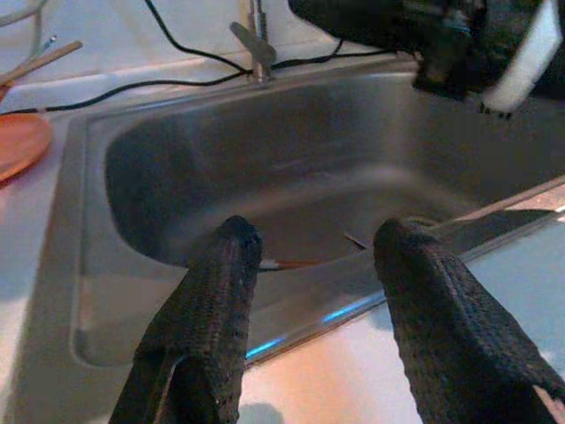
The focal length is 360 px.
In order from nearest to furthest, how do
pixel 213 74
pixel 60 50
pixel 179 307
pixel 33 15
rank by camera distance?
pixel 179 307 < pixel 60 50 < pixel 33 15 < pixel 213 74

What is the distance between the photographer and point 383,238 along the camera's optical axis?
9.7 cm

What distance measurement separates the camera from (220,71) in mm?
531

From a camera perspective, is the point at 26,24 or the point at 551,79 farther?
the point at 26,24

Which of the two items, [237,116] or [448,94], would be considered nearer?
[448,94]

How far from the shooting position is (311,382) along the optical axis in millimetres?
131

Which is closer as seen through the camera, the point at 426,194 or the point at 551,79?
the point at 551,79

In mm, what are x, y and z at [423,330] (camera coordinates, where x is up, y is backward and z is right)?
(-23, -72, 27)

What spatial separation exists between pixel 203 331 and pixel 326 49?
63.5 centimetres

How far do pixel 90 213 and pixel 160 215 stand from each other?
0.197 meters

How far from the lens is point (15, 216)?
0.803 ft

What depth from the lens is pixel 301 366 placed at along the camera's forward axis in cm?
13.7

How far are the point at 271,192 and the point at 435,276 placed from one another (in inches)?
19.20

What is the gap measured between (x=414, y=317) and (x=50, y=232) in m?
0.226

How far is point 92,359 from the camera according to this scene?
0.139 m

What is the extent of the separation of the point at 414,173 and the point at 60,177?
0.477 meters

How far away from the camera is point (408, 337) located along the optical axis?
0.079 meters

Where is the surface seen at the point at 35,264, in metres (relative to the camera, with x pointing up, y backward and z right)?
(-0.028, -0.195, -0.141)

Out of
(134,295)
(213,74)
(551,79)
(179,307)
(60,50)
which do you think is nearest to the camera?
(179,307)

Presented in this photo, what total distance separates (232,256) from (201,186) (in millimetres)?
419

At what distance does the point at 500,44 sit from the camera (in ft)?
0.415

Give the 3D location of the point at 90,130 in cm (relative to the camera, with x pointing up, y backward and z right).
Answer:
(9.3, -38.7, -21.9)

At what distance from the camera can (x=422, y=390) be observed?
73 millimetres
